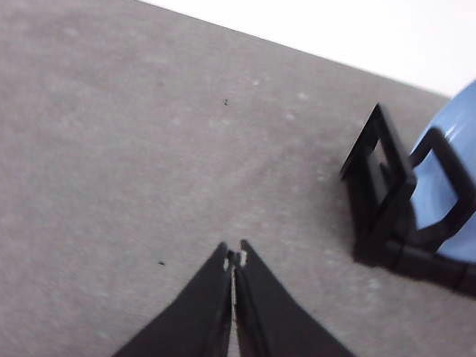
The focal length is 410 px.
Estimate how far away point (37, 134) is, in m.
0.329
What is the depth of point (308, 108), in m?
0.513
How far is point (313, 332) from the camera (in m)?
0.078
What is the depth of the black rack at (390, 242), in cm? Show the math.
Real span ≈ 10.5 cm
Edges: (414, 277), (452, 149)
Apparent span = √((452 - 414)² + (277 - 149)²) = 134 px
Depth = focal length × real span / apparent span = 410 × 10.5 / 134 = 32.1 cm
